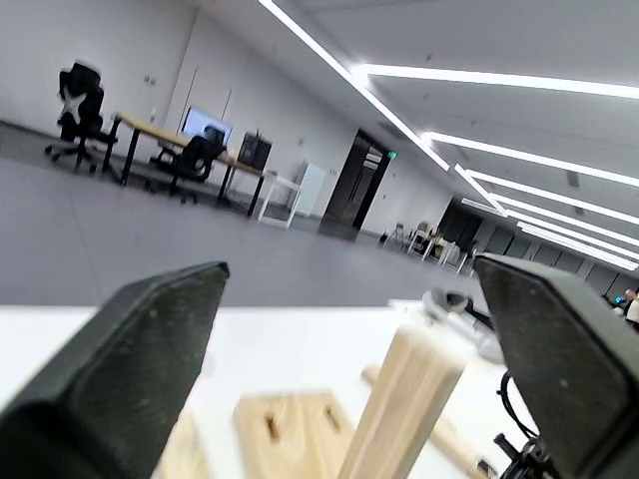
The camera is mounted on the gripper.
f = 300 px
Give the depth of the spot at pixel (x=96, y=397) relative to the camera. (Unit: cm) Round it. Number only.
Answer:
5
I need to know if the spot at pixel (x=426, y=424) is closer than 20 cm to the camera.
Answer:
yes
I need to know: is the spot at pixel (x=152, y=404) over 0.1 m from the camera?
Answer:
no
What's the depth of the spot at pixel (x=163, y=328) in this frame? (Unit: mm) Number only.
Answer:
65
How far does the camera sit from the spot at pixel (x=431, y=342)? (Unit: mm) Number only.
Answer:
166
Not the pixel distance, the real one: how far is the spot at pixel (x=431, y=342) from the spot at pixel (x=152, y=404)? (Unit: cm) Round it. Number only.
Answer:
14
